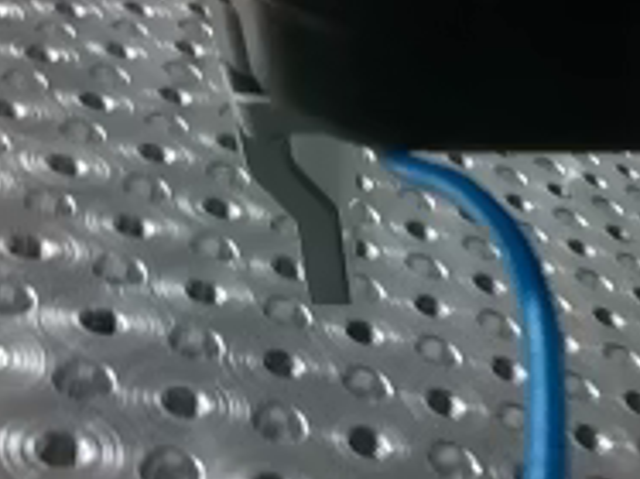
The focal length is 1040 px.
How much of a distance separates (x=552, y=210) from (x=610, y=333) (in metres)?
0.050

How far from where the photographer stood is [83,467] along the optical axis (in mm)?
140

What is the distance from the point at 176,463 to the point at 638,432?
8.7 centimetres

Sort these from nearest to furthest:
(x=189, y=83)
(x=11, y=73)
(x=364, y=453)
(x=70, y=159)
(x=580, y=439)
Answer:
1. (x=364, y=453)
2. (x=580, y=439)
3. (x=70, y=159)
4. (x=11, y=73)
5. (x=189, y=83)

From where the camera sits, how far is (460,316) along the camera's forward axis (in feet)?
0.651

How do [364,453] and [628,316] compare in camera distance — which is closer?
[364,453]

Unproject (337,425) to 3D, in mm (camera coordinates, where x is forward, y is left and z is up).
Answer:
(161, -3, -29)

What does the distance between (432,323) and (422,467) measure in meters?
0.039

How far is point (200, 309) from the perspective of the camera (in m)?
0.175

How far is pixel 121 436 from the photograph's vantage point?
14.6cm

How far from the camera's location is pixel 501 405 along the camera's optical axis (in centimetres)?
17.9

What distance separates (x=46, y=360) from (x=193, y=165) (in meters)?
0.068

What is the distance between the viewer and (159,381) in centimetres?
15.7

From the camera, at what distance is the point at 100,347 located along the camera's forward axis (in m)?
0.160

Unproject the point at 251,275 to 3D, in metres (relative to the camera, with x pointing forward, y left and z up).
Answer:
(0.188, 0.012, -0.006)

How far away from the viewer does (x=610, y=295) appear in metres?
0.226

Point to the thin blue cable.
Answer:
[532,367]

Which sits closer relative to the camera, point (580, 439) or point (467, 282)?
point (580, 439)
